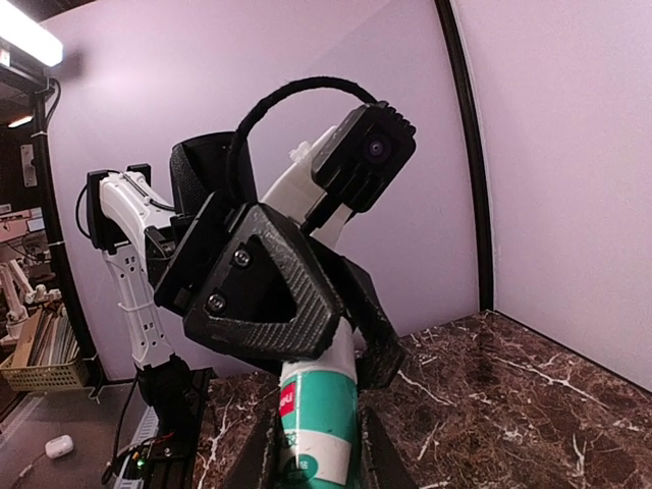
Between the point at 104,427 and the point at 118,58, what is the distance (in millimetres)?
774

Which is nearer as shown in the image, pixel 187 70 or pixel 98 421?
pixel 98 421

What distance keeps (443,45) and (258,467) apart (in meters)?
0.948

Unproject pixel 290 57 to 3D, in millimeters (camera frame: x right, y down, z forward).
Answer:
(-56, -411, 690)

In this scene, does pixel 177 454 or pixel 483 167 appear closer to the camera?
pixel 177 454

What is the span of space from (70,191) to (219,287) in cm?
72.4

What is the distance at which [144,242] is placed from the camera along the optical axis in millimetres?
298

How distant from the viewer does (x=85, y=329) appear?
2.227ft

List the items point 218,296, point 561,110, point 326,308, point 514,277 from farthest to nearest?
point 514,277 → point 561,110 → point 218,296 → point 326,308

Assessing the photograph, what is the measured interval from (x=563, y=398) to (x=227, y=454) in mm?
541

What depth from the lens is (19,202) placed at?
669mm

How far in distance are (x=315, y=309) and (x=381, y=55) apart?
0.791m

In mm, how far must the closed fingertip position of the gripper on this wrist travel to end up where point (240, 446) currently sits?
487

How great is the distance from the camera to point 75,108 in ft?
2.004

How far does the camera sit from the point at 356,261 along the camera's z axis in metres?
0.785

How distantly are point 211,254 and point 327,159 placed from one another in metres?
0.072

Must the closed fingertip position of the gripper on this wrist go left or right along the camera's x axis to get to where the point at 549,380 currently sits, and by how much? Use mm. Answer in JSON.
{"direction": "right", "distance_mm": 404}

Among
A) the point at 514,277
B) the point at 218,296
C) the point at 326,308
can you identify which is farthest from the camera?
the point at 514,277

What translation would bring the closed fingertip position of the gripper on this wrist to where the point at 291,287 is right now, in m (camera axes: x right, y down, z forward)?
(-0.009, -0.038, 0.022)

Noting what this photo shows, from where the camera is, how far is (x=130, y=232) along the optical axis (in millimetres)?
354

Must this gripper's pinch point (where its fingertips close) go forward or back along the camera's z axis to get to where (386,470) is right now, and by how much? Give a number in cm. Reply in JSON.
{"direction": "back", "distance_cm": 3.1}

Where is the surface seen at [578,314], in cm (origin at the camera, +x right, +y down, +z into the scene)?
(51.6, 13.6, 54.8)

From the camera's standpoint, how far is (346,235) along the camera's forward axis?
77.2 centimetres

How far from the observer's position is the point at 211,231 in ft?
0.515

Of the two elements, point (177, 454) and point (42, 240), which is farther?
point (42, 240)

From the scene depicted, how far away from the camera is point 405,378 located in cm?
60.7

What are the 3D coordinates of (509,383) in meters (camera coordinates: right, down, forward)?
(0.334, 0.239, 0.509)
